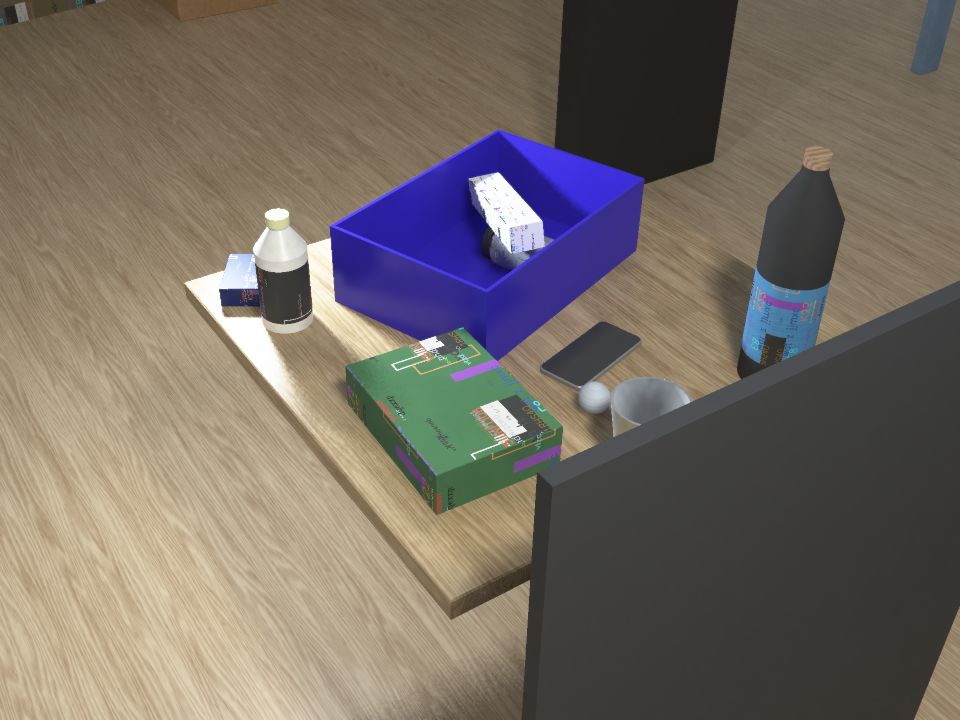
Okay, and how long is the bottle at pixel (283,276)?
[a] 0.08 metres
[b] 0.33 metres
[c] 0.17 metres
[c] 0.17 metres
From this photo, how wide is the bottle at pixel (283,276)?
[a] 0.24 metres
[b] 0.07 metres
[c] 0.10 metres
[d] 0.16 metres
[b] 0.07 metres
If I'm looking through this camera, how far away is the bottle at pixel (283,276)?
[a] 1.44 metres
[b] 3.12 metres
[a] 1.44 metres
